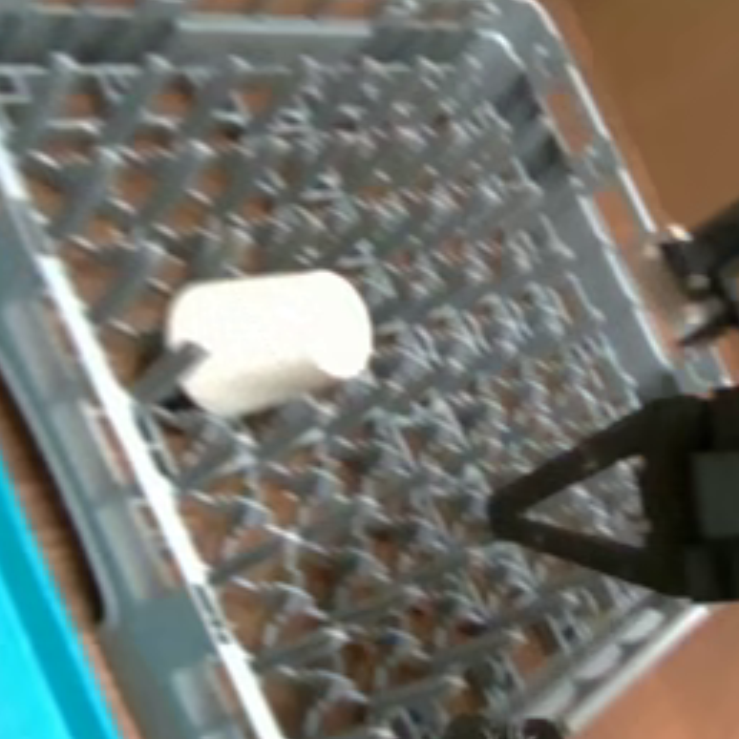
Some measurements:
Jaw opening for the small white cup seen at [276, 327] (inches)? roughly 3.4 inches
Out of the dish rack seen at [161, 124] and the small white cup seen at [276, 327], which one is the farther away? That would be the dish rack.
